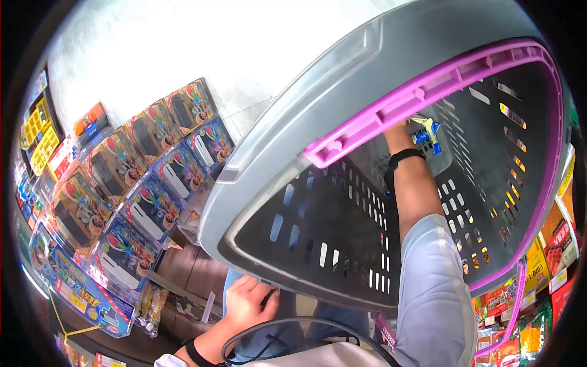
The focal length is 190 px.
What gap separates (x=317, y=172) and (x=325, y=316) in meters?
0.37

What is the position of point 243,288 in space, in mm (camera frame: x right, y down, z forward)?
(-86, 145, 247)

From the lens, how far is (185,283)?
0.95 m

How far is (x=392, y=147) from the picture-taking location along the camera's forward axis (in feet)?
1.08

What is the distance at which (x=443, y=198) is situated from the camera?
0.48m

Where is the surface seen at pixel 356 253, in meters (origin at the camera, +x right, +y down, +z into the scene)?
(0.119, 0.131, 0.377)

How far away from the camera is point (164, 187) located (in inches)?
15.82

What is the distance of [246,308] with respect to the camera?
230mm

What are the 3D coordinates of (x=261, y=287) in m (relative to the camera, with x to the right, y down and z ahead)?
(-0.060, 0.143, 0.252)

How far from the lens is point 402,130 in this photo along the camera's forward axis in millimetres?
329

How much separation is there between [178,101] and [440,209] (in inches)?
26.20

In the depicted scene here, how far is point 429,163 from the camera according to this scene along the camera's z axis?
498 millimetres

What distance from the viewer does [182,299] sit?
392 mm

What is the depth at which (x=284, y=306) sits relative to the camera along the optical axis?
12.65 inches
